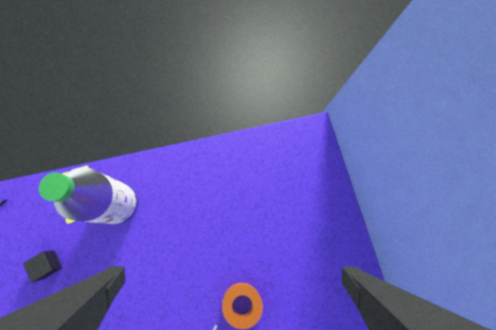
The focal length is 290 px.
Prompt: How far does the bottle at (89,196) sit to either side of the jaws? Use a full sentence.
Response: Lining my fingers up with the bottle at (89,196) takes a sideways move of 0.168 m to the left.

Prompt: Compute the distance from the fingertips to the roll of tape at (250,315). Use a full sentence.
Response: The Euclidean distance from the gripper fingertips to the roll of tape is 0.347 m.

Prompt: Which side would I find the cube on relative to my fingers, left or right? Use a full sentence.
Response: Horizontally, the cube is offset from the gripper to the left.

